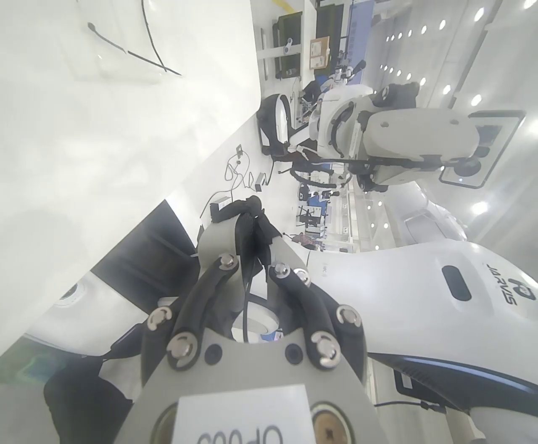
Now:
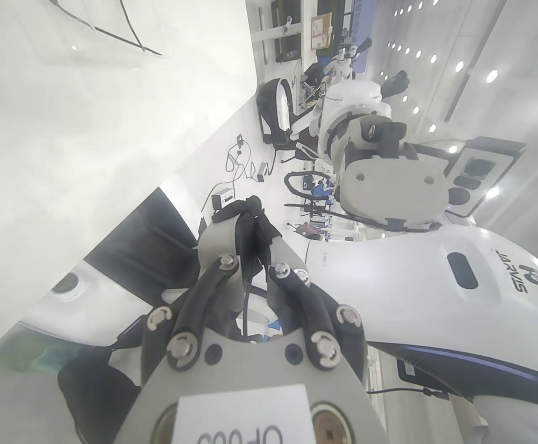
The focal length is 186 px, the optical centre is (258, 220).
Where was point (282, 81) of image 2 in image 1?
[281, 97]
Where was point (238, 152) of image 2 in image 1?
[238, 162]
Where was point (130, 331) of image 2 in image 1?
[124, 340]
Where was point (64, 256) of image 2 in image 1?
[80, 261]
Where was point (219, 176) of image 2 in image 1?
[218, 185]
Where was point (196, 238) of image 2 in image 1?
[195, 245]
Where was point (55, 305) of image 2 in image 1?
[52, 311]
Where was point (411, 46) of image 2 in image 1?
[402, 69]
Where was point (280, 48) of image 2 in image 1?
[280, 66]
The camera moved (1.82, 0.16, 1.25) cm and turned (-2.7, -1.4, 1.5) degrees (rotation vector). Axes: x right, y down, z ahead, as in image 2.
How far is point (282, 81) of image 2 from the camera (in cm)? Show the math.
Same point in image 1: (281, 97)
Lens distortion: small
With the camera's turn undone = (281, 97) rotated by (2.7, 1.4, -1.5) degrees = (283, 83)
Shift in y = 83 - 81 = 2 px, too small to triangulate
Depth ≈ 210.2 cm
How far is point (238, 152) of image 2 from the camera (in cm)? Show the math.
Same point in image 1: (238, 162)
Lens distortion: small
With the camera's turn undone = (238, 162) rotated by (2.7, 1.4, -1.5) degrees = (241, 153)
Shift in x = 241 - 238 = 3 px, too small to triangulate
Depth ≈ 183.5 cm
